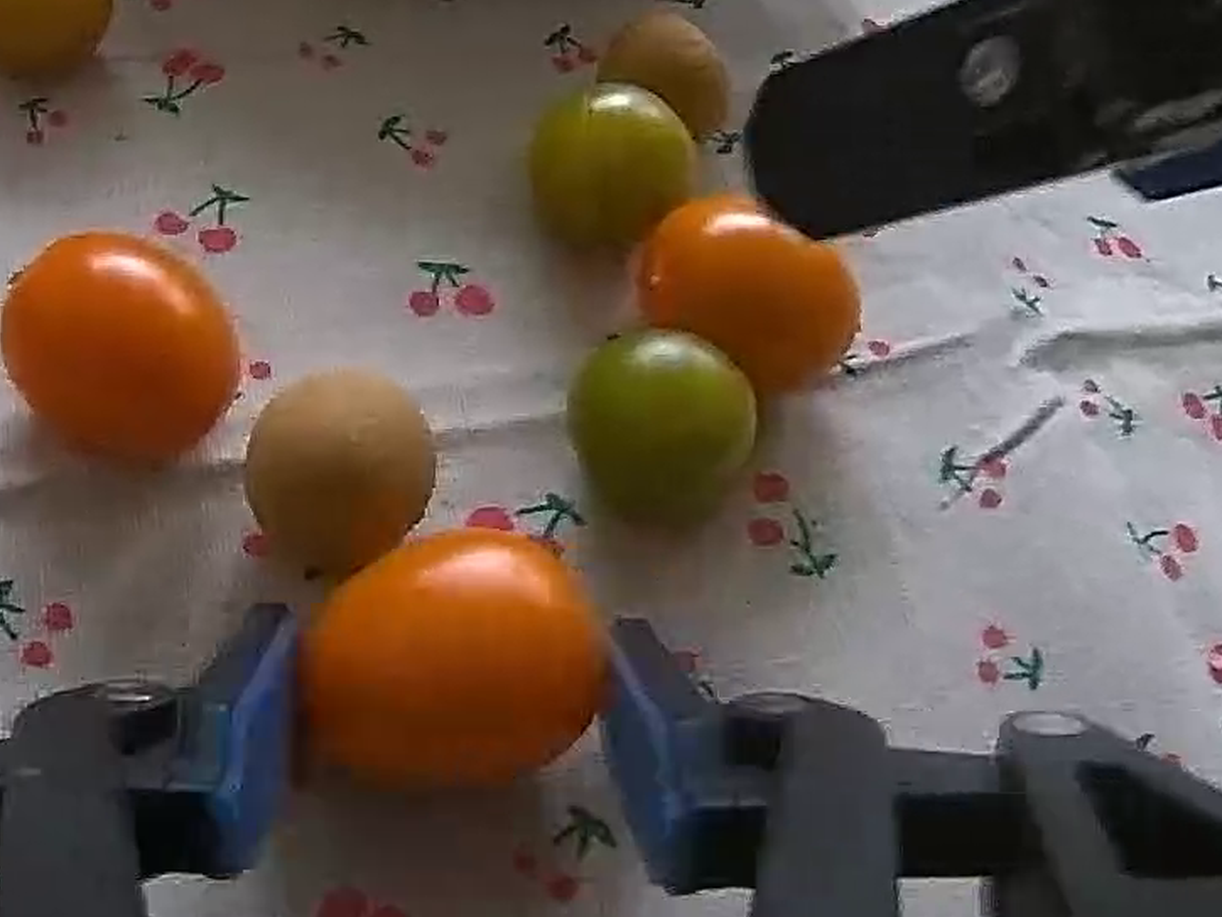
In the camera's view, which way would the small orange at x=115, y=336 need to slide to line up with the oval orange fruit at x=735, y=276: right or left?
right
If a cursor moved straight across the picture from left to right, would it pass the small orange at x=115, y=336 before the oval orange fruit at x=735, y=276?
yes
